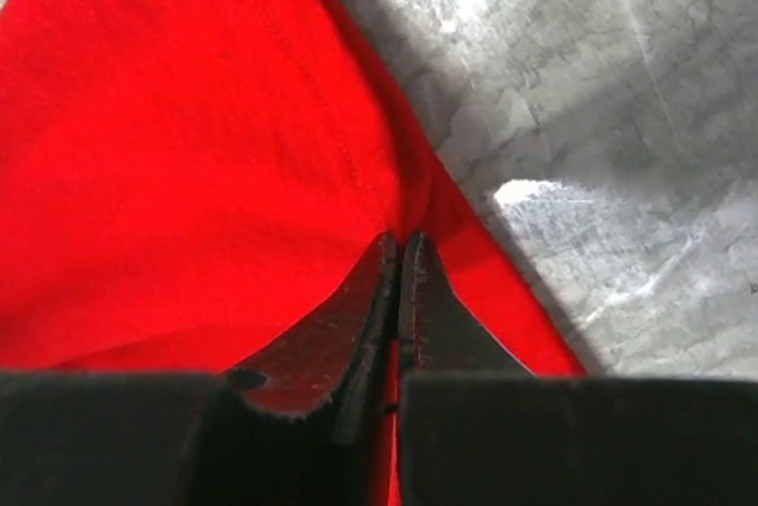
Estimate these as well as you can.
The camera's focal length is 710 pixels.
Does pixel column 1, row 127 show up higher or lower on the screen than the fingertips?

Higher

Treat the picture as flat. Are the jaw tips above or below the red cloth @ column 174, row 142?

Below

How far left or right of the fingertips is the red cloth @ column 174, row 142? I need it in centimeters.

Left: 6.1 centimetres

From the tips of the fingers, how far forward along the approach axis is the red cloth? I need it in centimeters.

4.0 centimetres

